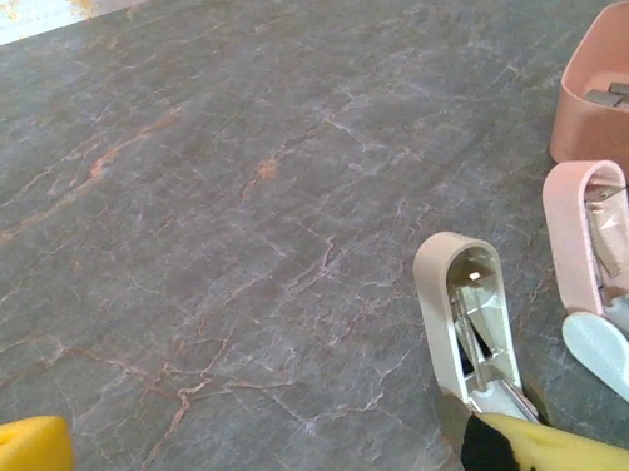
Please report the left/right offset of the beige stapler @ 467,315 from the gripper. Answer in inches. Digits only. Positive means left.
-2.6
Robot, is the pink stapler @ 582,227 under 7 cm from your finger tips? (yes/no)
no
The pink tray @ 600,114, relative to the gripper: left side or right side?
right
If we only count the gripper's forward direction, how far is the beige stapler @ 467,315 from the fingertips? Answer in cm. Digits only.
6.4
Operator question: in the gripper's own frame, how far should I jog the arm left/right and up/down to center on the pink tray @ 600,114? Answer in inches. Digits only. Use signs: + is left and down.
[-6.3, -1.3]
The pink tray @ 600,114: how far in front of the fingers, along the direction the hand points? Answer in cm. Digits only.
17.2
